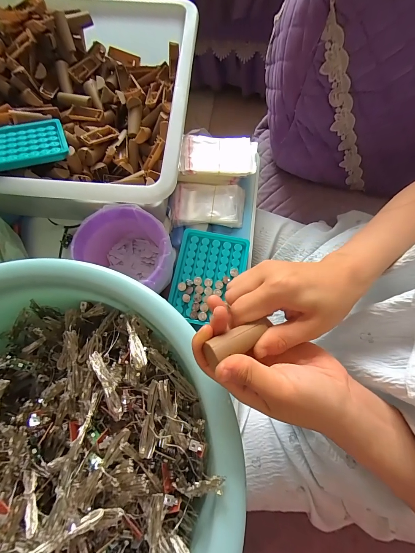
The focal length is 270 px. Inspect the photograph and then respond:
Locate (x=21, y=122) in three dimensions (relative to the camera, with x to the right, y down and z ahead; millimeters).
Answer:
(-239, -199, 345)

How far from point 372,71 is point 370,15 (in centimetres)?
5.3

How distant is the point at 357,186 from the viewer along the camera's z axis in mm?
473

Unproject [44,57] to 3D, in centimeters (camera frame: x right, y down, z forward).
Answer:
(-23.1, -31.1, 38.1)

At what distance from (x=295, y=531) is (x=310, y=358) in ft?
1.093

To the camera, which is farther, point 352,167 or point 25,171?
point 352,167

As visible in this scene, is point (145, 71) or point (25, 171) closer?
point (25, 171)

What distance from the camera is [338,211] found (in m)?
0.497

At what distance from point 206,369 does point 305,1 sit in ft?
1.409

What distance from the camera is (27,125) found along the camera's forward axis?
344 millimetres

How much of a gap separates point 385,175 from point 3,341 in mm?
597

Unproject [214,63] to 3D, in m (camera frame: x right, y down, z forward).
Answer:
(0.027, -0.789, 0.992)

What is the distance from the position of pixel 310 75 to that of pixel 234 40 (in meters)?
0.746

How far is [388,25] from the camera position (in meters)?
0.293

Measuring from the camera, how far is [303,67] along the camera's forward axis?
34.5 cm

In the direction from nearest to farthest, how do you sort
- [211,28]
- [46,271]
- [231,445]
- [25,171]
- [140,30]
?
[231,445] → [46,271] → [25,171] → [140,30] → [211,28]

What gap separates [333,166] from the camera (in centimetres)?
44.8

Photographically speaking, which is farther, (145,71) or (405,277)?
(145,71)

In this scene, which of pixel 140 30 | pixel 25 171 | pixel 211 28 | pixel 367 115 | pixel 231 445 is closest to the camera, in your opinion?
pixel 231 445

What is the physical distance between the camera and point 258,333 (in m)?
0.200

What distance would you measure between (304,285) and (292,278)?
0.035 ft

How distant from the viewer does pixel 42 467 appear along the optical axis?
0.232 metres

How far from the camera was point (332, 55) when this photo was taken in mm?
325
